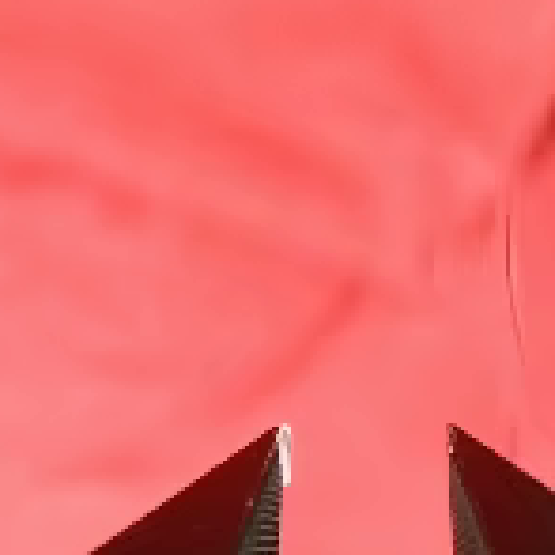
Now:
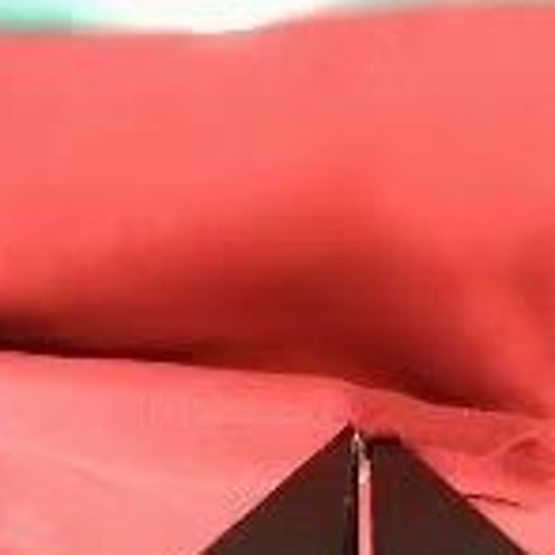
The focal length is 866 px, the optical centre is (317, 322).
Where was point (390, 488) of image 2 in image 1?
on the gripper
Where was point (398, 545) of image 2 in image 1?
on the gripper
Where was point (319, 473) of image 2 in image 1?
on the gripper
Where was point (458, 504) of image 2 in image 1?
on the gripper
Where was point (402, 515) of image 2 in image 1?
on the gripper
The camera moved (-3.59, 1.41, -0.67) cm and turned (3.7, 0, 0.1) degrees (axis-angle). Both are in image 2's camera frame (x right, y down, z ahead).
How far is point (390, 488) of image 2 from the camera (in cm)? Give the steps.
Match in image 1: it moves with the camera, so can't triangulate
Depth by eye ~ 14.0 cm
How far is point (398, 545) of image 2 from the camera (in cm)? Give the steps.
Match in image 1: it moves with the camera, so can't triangulate
Depth by eye ~ 12.4 cm
